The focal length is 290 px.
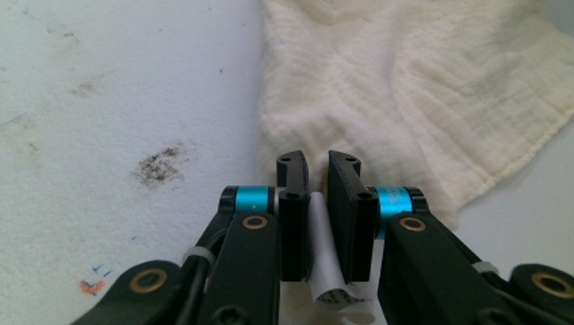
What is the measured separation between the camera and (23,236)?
0.120 meters

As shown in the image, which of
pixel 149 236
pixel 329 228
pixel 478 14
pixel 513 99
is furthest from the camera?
pixel 478 14

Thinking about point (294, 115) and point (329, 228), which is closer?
point (329, 228)

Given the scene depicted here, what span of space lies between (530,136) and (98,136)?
22.9 cm

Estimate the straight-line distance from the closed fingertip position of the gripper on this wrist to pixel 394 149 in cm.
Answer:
4.5

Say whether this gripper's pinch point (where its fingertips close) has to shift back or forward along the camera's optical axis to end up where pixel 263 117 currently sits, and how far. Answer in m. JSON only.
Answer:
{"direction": "forward", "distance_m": 0.031}

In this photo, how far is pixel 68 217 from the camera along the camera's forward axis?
125mm

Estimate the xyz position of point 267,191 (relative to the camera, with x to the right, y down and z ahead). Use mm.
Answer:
(-6, 9, 87)

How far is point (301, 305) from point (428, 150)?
9.8 cm

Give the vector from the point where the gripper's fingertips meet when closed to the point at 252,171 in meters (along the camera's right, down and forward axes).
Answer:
(-0.025, -0.003, 0.020)

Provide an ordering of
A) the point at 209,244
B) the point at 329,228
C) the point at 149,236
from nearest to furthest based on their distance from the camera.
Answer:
the point at 209,244, the point at 329,228, the point at 149,236

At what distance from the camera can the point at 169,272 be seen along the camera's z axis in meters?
0.056

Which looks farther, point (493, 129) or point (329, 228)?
point (493, 129)

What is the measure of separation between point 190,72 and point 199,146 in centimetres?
5.5

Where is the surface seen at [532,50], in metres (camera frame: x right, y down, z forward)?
(0.167, -0.076, 0.199)

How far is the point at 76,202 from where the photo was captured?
12.8 centimetres

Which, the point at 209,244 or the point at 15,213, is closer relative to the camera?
the point at 209,244

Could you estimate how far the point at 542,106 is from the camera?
17.2 centimetres

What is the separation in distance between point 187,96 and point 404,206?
13.1 cm

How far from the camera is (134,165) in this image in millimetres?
139

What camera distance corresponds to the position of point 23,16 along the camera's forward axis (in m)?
0.196

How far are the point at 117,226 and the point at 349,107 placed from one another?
12.5cm

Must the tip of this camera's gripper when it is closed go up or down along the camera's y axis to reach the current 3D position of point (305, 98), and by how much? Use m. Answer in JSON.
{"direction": "up", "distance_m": 0.043}

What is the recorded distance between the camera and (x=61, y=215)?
0.410 feet

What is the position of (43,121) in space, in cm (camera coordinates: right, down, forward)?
(-12.6, -2.1, 15.1)

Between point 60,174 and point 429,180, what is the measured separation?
0.548ft

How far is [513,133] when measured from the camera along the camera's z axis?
0.160 metres
